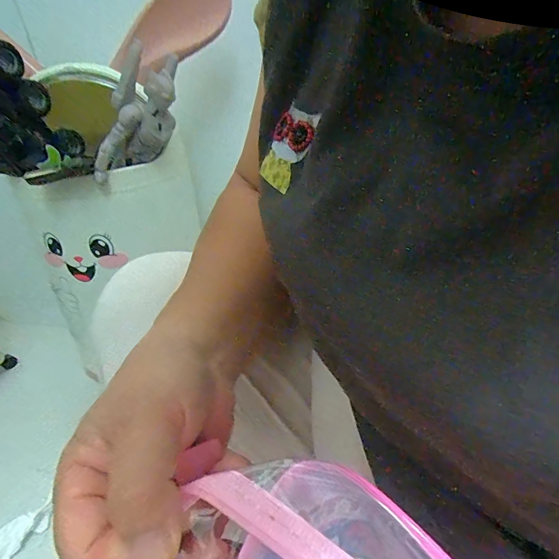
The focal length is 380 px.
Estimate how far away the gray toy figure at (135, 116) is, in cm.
44.8
